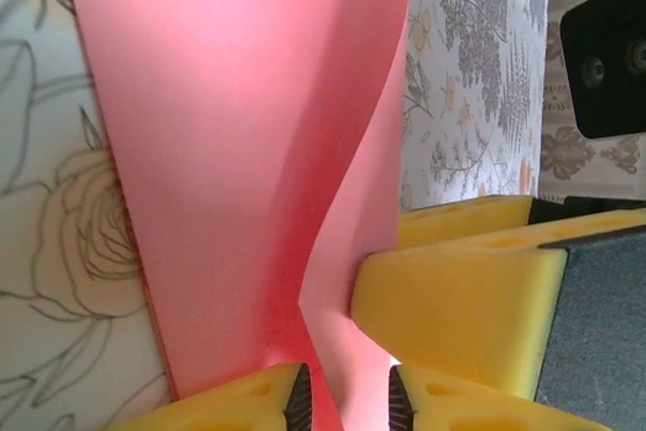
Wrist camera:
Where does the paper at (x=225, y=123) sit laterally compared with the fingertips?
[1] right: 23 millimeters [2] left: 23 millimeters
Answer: [2] left: 23 millimeters
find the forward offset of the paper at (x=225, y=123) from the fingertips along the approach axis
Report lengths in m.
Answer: 0.016 meters
